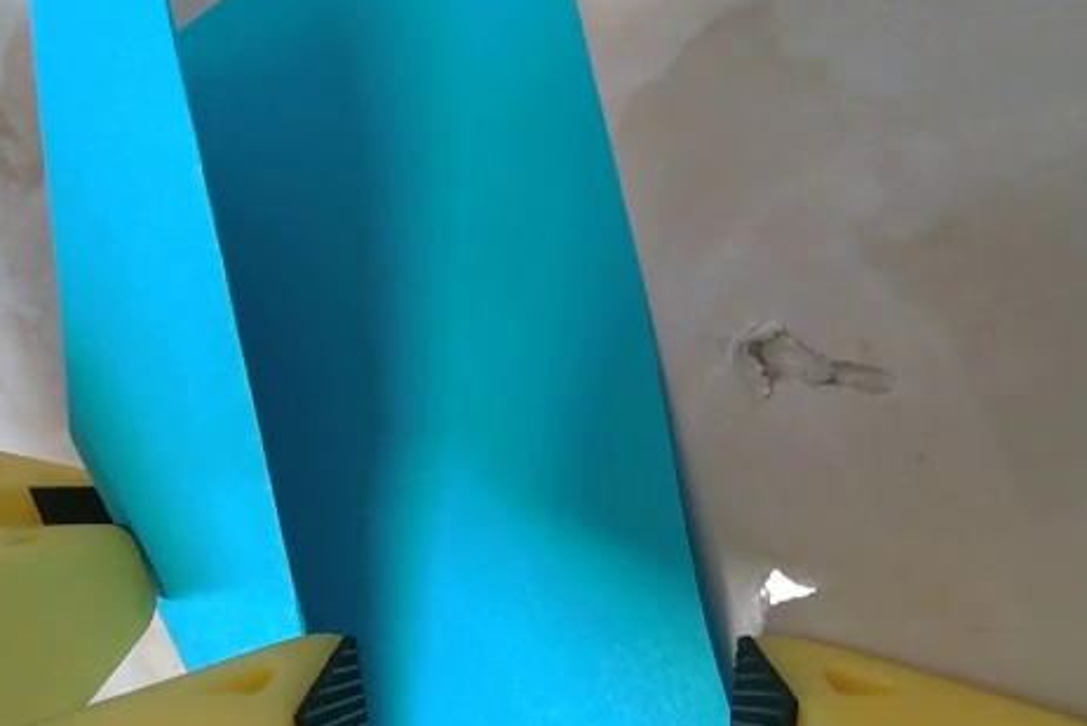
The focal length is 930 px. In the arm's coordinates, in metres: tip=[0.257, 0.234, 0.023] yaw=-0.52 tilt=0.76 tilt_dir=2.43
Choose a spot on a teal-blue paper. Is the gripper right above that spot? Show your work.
Teal-blue paper: at (447, 337)
Where the gripper would land: (629, 621)
Error right in the picture ≈ -0.027 m
Error up in the picture ≈ 0.027 m
Picture right, in the arm's axes = (cos(yaw), sin(yaw)) = (cos(-0.52), sin(-0.52)) = (0.868, -0.497)
Picture up, in the arm's axes = (-sin(yaw), cos(yaw)) = (0.497, 0.868)
Move = error right × picture right + error up × picture up = -0.027 × (0.868, -0.497) + 0.027 × (0.497, 0.868) = (-0.010, 0.037) m
Target = tip + move = (0.257, 0.234) + (-0.010, 0.037) = (0.247, 0.271) m
Distance to move = √((-0.010)² + 0.037²) = 0.038 m
Lined up (within 0.02 m)? 0.038 ≥ 0.02, so no
